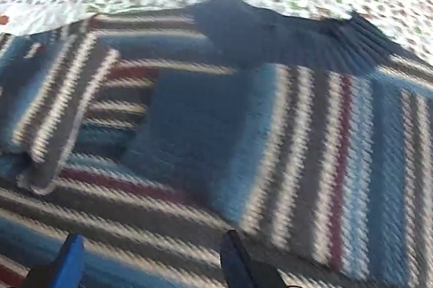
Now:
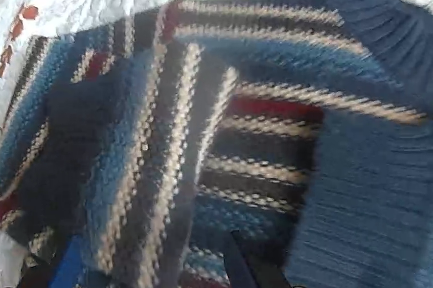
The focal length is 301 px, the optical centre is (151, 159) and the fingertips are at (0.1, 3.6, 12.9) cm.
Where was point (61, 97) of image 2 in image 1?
[11, 71]
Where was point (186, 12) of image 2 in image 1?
[99, 22]
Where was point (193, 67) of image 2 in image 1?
[88, 46]
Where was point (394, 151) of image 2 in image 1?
[211, 89]
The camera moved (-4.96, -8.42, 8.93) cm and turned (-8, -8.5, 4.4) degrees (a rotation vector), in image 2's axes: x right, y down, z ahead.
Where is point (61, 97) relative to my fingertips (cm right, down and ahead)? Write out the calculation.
In image 1: (11, 71)
Lens distortion: too large to triangulate
Depth ~ 22.1 cm
Right of the camera ~ -7.0 cm
Down from the camera ~ -4.8 cm
From the fingertips = (right, down, depth) - fingertips = (-7.0, -4.8, 22.1) - (0.1, 3.6, 12.9) = (-7.1, -8.4, 9.2) cm
Between the fingers? no
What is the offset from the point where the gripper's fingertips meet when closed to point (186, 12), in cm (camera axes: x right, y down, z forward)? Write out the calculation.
In image 1: (99, 22)
Lens distortion: too large to triangulate
Depth ~ 19.2 cm
Right of the camera ~ 2.4 cm
Down from the camera ~ -10.3 cm
From the fingertips = (right, down, depth) - fingertips = (2.4, -10.3, 19.2) - (0.1, 3.6, 12.9) = (2.3, -13.9, 6.3) cm
Between the fingers? no
